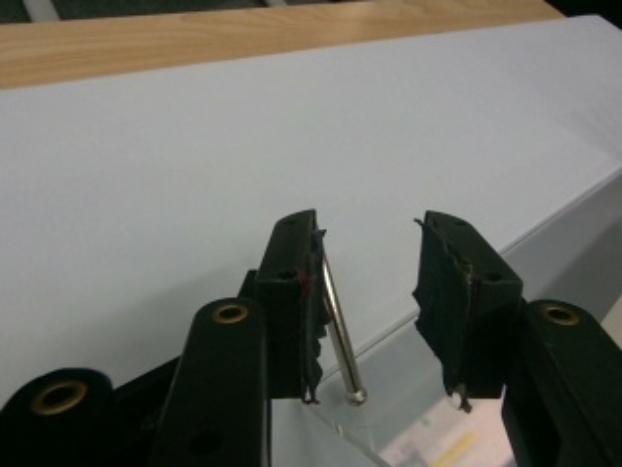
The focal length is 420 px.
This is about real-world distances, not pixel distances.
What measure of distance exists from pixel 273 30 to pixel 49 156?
0.210 m

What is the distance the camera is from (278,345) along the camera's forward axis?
7.9 centimetres

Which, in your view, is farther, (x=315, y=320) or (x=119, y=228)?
(x=119, y=228)

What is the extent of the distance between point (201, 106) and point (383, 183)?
0.109m

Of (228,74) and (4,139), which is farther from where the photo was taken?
(228,74)

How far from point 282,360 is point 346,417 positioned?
8.7 cm

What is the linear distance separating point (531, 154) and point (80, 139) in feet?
0.891

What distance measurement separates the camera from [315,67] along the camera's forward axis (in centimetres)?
28.1

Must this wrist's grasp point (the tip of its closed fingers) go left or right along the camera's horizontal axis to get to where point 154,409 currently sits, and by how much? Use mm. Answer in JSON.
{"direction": "left", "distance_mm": 40}

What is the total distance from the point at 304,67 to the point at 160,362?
207 mm

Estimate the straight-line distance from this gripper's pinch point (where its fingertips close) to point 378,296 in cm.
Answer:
8.2

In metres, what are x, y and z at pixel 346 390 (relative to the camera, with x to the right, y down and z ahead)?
(0.013, 0.057, 0.154)

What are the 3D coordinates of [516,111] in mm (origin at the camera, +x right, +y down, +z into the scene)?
(155, -92, 311)

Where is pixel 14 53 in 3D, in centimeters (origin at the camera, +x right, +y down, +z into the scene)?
(-17.1, -10.4, 25.0)

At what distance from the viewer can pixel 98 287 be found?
0.161 metres

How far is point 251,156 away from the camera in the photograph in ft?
0.722

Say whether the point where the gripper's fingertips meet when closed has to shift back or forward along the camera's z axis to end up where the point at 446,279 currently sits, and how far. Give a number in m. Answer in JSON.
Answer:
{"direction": "back", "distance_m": 0.024}

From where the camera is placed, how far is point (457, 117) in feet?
0.943

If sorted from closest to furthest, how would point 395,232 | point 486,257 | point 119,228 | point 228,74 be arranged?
point 486,257
point 119,228
point 395,232
point 228,74

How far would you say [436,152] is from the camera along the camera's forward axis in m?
0.258

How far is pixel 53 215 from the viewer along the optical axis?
0.175 meters

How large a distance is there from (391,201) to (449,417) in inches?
4.30

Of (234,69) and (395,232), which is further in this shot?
(234,69)

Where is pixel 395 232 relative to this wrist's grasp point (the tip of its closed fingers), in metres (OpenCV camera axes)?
(0.028, -0.003, 0.100)

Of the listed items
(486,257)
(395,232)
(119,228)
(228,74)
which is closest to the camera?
(486,257)

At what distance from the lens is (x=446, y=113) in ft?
0.942

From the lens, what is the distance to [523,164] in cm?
27.4
